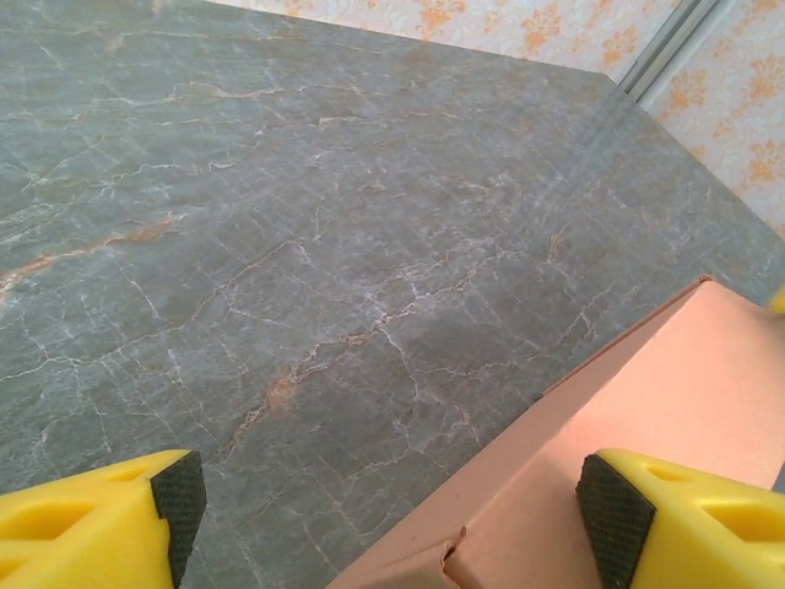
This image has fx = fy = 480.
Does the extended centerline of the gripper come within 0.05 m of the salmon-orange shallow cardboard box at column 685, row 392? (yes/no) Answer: no
